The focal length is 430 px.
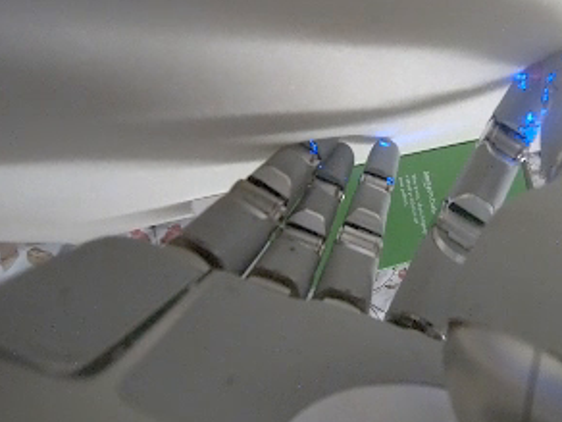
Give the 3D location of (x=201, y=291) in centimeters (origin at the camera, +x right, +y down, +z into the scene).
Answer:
(-1.1, 1.2, 7.4)

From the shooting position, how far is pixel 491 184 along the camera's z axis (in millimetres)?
119

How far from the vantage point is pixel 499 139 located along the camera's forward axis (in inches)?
4.78

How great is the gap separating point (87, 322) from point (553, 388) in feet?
0.202

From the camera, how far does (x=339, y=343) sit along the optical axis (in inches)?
2.63

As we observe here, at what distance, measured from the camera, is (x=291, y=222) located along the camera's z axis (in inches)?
5.38

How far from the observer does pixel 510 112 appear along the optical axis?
120 millimetres

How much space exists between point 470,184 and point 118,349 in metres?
0.097

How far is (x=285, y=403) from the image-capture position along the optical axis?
6.1cm

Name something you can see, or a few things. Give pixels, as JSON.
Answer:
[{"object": "green package", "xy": [424, 195]}]

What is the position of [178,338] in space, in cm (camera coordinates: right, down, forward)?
(-1.3, 1.6, 6.8)

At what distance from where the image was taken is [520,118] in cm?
11.9

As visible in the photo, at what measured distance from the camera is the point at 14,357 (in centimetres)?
6.4
